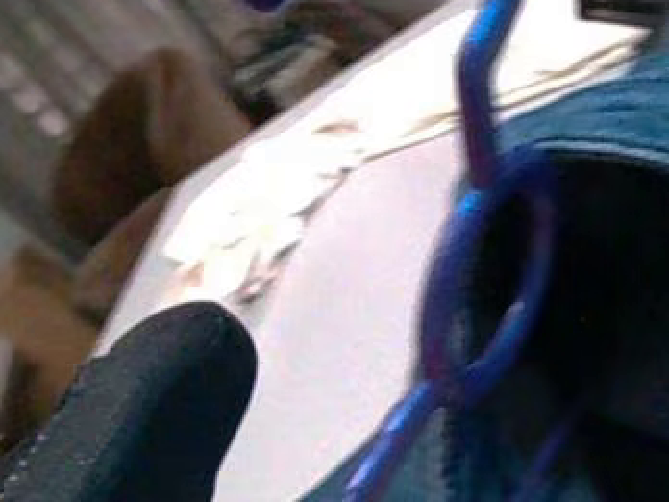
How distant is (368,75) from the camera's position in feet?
2.873

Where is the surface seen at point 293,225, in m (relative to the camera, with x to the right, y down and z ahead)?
(-0.040, -0.022, 0.750)

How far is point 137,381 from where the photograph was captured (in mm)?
78

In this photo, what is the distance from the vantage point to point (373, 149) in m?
0.749

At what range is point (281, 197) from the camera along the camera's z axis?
2.540ft

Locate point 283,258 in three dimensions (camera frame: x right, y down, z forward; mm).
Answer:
(-48, 9, 733)

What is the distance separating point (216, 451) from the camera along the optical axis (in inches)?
3.73

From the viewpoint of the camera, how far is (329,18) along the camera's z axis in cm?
130.4

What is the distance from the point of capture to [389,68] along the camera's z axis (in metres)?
0.851

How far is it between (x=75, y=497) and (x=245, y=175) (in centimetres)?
84.0

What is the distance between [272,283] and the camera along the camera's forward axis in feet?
2.357

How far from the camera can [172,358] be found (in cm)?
8.4

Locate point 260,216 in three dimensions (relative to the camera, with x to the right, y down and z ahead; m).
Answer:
(-0.073, -0.032, 0.773)
